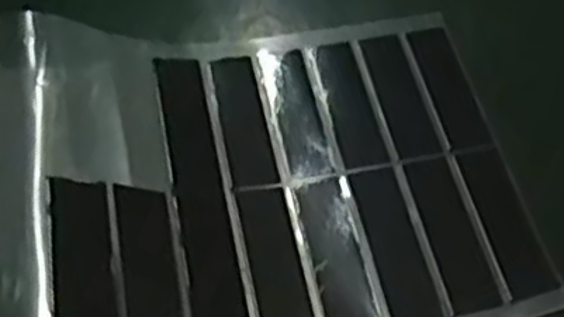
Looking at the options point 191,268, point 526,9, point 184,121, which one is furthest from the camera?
point 526,9

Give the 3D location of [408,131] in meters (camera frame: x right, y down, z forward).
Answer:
(0.051, -0.011, 0.348)

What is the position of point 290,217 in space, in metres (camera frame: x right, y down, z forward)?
(0.003, 0.022, 0.328)

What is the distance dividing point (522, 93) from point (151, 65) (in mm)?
156

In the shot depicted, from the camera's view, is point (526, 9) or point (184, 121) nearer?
point (184, 121)

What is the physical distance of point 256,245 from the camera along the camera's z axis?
320mm

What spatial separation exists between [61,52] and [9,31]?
20 millimetres

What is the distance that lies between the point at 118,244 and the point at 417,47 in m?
0.160

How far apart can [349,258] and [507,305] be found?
0.060 meters

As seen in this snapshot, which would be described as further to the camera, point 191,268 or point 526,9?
point 526,9

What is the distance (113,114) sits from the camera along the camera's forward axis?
1.159ft

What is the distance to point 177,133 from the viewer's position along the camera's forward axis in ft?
1.143

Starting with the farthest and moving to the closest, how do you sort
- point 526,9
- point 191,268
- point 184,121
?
point 526,9 → point 184,121 → point 191,268

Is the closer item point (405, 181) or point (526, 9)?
point (405, 181)

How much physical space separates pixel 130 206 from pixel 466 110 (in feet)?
0.466

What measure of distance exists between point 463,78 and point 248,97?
0.304ft

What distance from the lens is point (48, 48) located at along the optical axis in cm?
35.5

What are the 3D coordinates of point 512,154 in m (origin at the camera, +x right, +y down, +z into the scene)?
(0.093, -0.002, 0.341)

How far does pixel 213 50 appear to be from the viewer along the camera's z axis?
37.9 cm

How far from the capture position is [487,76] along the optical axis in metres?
0.367

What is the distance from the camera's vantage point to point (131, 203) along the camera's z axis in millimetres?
317

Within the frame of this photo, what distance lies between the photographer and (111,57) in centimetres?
36.7

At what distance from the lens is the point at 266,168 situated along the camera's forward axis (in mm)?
341
